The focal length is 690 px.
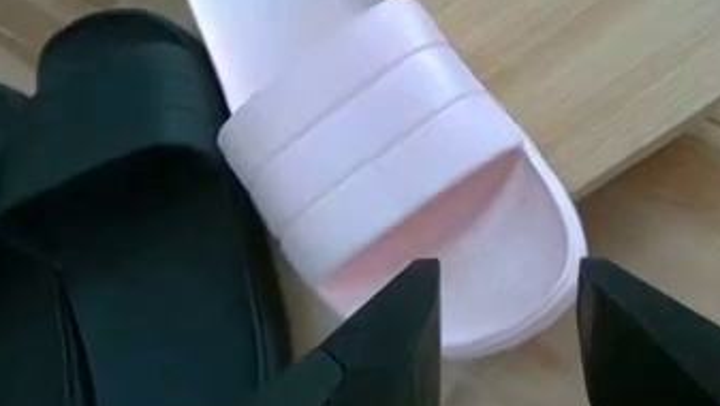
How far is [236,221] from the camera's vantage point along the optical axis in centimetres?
29.2

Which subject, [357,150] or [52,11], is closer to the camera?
[357,150]

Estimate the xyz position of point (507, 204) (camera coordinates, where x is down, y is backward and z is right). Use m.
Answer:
(0.000, -0.253, 0.055)

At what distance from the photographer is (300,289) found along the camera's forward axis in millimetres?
302

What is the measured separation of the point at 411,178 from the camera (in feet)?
0.780

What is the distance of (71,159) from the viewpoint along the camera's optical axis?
0.289 meters

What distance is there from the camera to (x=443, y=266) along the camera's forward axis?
0.840ft

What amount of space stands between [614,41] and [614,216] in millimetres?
78

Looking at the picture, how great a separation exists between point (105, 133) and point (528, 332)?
0.600 ft

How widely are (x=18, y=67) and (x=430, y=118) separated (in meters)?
0.365

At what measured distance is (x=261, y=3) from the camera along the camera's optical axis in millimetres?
322

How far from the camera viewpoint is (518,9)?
0.984ft

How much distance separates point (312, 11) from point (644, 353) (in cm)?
26.1

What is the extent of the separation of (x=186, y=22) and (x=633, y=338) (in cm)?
40.2

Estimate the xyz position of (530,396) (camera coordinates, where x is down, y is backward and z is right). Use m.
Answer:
(0.083, -0.294, 0.074)

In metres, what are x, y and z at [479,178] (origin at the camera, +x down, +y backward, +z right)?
(-0.009, -0.248, 0.044)

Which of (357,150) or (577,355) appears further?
(577,355)

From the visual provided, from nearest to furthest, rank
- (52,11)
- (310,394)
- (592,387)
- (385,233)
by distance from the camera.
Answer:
(310,394)
(592,387)
(385,233)
(52,11)

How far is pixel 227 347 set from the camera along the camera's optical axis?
27.9 cm

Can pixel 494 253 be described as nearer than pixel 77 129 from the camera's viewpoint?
Yes

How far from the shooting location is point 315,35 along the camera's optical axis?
1.000 ft

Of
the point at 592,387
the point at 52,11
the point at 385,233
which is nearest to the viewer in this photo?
the point at 592,387
